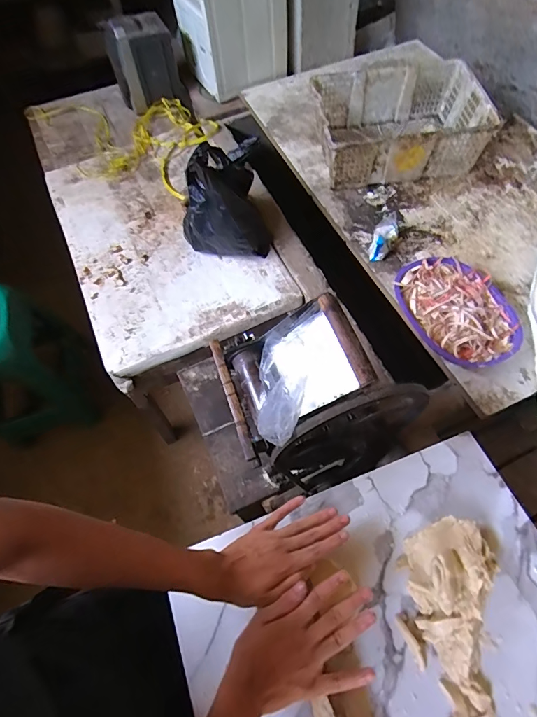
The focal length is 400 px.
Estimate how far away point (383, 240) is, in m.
1.03
